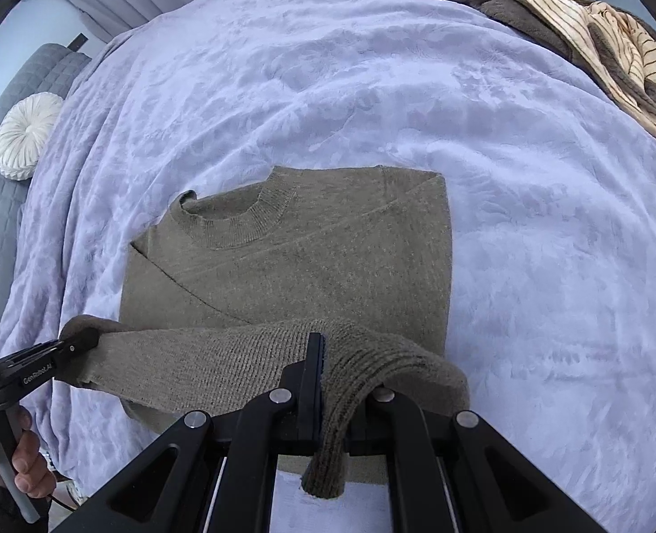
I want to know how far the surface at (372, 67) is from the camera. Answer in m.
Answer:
0.271 m
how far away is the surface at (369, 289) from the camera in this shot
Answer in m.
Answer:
0.223 m
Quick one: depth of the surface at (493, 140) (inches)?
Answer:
8.1 in
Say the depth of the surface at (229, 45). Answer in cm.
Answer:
37.6 cm
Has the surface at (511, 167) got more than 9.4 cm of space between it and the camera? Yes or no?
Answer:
yes
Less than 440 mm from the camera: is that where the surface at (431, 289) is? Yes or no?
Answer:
yes
